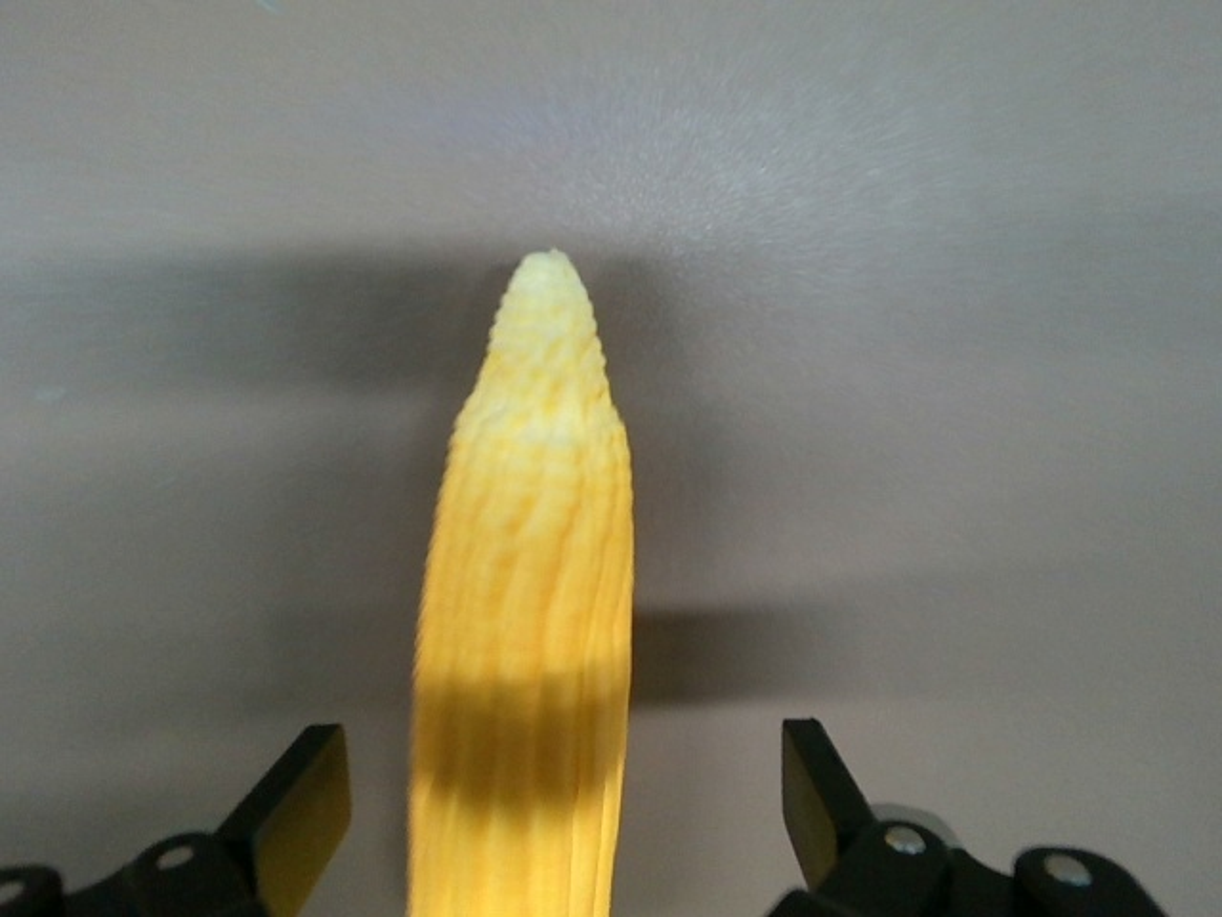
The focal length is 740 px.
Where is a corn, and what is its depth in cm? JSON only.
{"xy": [524, 631], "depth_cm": 13.2}
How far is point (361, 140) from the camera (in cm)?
15.2
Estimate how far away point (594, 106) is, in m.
0.151
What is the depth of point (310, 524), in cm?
17.4
